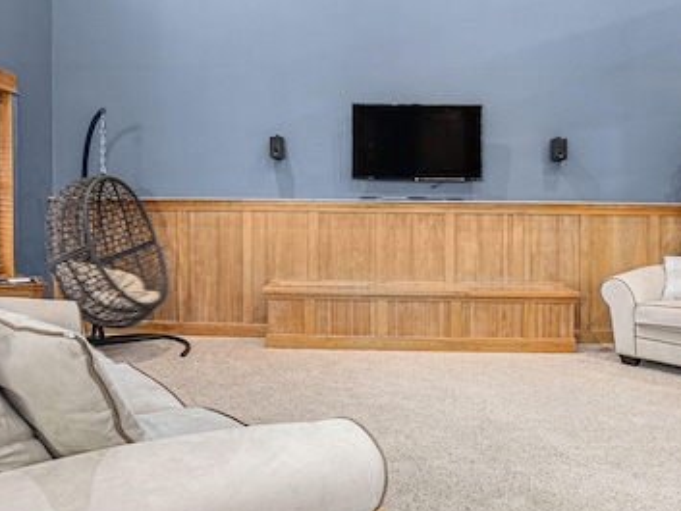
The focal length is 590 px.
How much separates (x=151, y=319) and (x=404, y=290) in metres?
2.10

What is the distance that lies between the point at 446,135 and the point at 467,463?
286 cm

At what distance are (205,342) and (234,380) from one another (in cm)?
107

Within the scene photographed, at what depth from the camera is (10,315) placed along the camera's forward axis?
114 centimetres

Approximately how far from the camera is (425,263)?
477cm

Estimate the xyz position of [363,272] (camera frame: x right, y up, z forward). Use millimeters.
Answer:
(185, -128, 4809)

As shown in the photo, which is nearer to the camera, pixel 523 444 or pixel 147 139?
pixel 523 444

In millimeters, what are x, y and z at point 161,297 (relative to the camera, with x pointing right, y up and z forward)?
(-1260, -287, 4187)

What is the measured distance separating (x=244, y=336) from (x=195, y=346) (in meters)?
0.46

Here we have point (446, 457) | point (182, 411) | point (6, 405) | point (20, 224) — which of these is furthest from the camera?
point (20, 224)

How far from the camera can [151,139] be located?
16.1ft

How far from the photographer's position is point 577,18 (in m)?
4.66

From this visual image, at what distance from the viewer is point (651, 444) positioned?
270 centimetres

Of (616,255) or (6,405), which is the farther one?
(616,255)

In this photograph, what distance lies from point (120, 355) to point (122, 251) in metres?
0.84

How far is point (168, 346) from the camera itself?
14.8ft

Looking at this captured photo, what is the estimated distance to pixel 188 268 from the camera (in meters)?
4.88

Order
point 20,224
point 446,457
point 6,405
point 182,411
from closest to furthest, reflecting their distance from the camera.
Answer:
point 6,405
point 182,411
point 446,457
point 20,224

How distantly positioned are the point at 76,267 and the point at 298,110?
2.09 m

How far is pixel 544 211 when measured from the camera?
4709 mm

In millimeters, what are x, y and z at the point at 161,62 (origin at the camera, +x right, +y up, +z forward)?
(-1505, 1622, 4840)

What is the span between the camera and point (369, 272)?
4.81 metres

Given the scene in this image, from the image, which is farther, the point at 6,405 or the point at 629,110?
the point at 629,110
